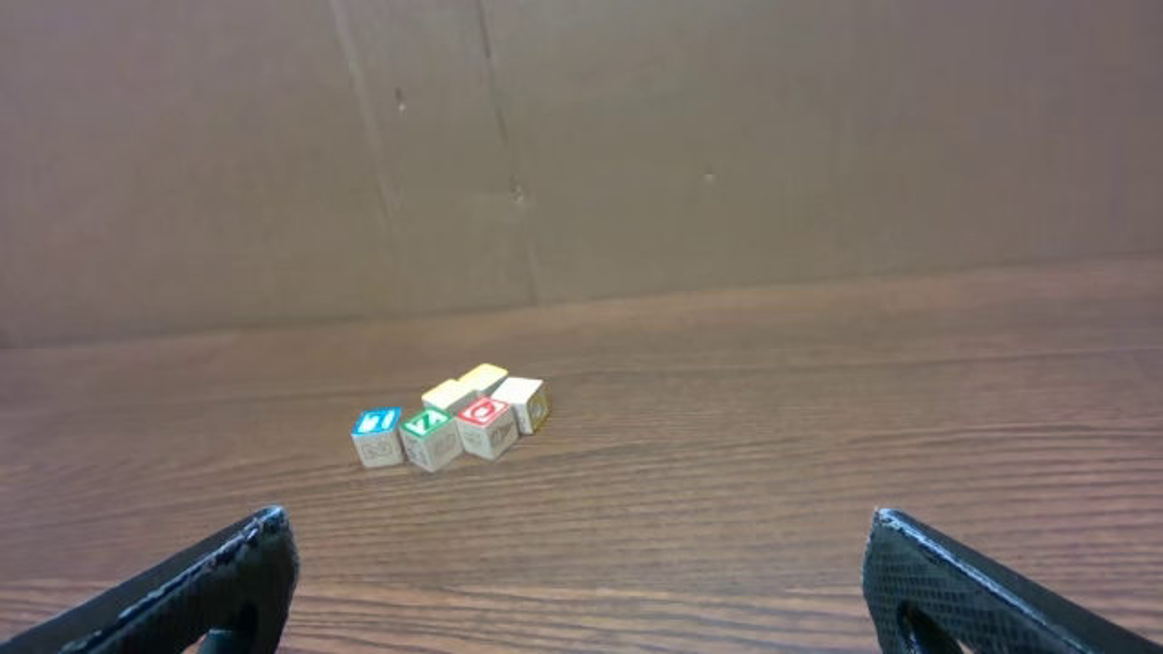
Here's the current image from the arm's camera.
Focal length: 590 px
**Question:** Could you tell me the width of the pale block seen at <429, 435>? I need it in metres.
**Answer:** Around 0.039 metres

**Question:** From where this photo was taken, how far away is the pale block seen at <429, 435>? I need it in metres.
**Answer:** Around 0.406 metres

